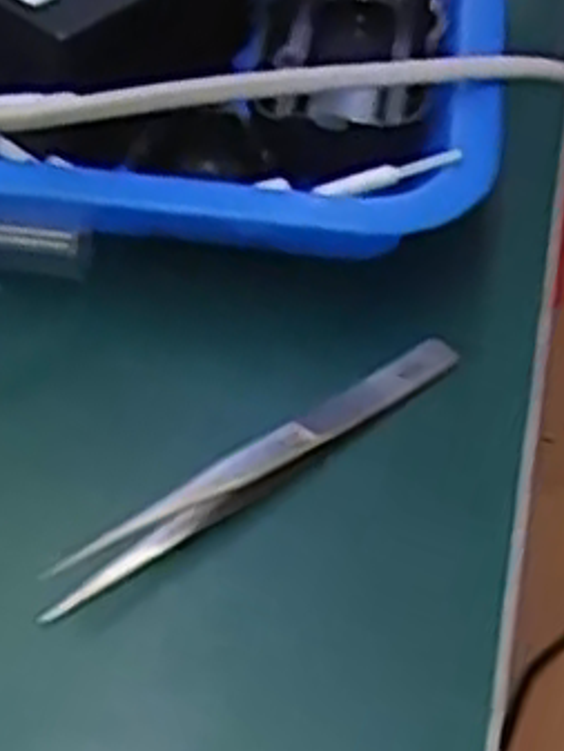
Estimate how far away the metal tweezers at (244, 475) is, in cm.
31.5
